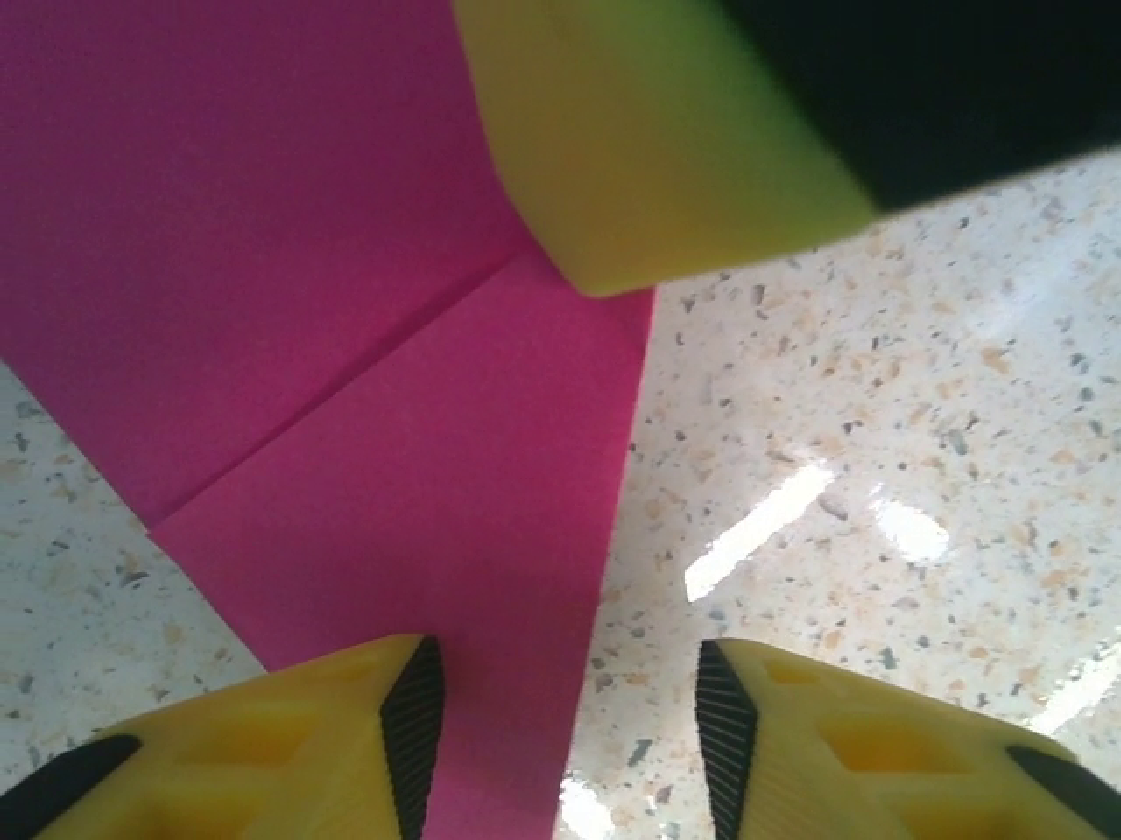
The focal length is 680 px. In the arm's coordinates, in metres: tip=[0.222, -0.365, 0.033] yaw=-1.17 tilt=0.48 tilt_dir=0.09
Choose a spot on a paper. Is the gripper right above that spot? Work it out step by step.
Paper: pixel (282, 305)
Going straight down, the gripper lands at: (554, 630)
Gap right in the image ≈ -0.042 m
Gap up in the image ≈ 0.052 m
Image right, in the arm's axes = (cos(yaw), sin(yaw)) = (cos(-1.17), sin(-1.17)) = (0.390, -0.921)
Image up, in the arm's axes = (-sin(yaw), cos(yaw)) = (0.921, 0.390)
Move = gap right * image right + gap up * image up = -0.042 * (0.390, -0.921) + 0.052 * (0.921, 0.390) = (0.032, 0.059) m
New position = tip + move = (0.222, -0.365) + (0.032, 0.059) = (0.254, -0.306) m
Length of the move = sqrt(0.032^2 + 0.059^2) = 0.067 m
Lined up (within 0.02 m)? 0.067 >= 0.02, so no
